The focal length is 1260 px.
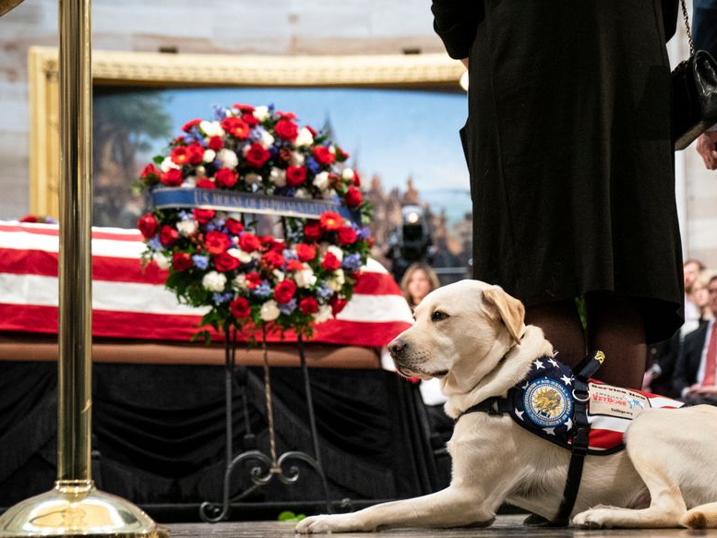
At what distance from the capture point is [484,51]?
134 inches

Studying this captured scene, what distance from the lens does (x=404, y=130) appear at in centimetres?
1394

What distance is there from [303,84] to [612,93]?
1066cm

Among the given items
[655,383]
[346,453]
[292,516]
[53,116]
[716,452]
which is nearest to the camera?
[716,452]

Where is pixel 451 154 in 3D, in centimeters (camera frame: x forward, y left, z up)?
(1413, -105, 128)

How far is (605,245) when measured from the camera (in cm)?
313

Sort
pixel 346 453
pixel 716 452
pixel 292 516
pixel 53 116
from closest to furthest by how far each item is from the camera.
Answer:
1. pixel 716 452
2. pixel 292 516
3. pixel 346 453
4. pixel 53 116

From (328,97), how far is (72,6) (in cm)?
1085

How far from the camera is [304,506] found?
5826 mm

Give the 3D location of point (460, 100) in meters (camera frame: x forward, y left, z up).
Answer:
(13.97, -1.13, 1.87)

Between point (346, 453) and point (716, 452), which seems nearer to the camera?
point (716, 452)

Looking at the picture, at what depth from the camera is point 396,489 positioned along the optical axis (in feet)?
21.5

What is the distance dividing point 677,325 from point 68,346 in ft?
5.12

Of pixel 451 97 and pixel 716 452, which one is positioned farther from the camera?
pixel 451 97

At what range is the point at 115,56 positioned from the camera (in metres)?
13.3

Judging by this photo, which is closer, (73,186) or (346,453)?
(73,186)

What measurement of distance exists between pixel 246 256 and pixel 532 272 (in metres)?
2.60

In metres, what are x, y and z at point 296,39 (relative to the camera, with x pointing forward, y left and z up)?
(13.93, 0.68, 2.52)

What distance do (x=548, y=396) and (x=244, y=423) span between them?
3566 mm

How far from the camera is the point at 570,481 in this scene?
9.89 ft

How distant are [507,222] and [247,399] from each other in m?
3.30

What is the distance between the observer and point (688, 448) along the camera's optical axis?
9.69ft

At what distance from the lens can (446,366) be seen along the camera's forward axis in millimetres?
3088
